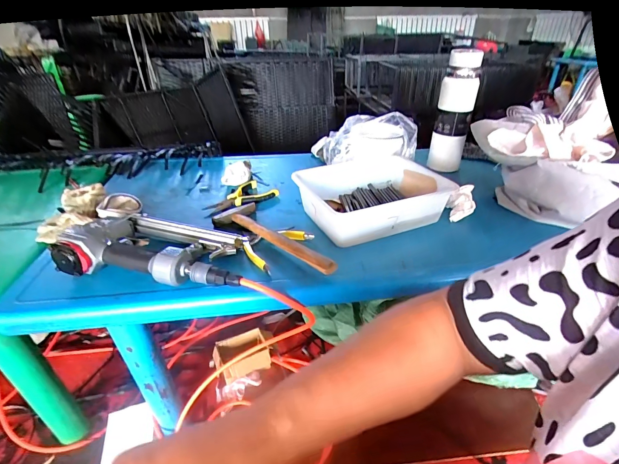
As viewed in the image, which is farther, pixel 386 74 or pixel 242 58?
pixel 242 58

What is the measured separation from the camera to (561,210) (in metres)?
0.593

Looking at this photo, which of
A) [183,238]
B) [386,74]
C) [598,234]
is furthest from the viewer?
[386,74]

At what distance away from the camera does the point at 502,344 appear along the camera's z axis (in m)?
0.247

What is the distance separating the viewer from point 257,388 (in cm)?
88.0

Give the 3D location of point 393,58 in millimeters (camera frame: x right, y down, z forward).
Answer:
(467, -956, 1836)

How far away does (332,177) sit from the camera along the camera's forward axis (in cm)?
73.0

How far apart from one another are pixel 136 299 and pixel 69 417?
49.8cm

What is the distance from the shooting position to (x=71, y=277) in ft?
1.687

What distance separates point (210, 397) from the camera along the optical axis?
871mm

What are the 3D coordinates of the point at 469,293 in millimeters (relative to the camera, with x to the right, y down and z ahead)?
(132, 50, 271)

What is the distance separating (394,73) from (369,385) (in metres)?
1.800

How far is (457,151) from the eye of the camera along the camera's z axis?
0.893m

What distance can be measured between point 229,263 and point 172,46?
5.485 ft

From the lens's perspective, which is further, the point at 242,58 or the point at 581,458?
the point at 242,58

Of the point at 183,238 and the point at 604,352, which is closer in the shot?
the point at 604,352

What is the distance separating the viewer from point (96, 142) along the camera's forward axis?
1.055 meters

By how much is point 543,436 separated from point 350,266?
0.342 meters

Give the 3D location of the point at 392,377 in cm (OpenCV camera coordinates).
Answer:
(6.2, 10.9, 25.0)

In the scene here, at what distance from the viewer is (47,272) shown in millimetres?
523

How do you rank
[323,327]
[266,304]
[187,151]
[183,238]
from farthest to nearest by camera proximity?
[323,327] > [187,151] > [183,238] > [266,304]

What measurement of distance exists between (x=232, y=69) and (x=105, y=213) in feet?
4.771

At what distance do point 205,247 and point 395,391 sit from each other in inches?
15.76
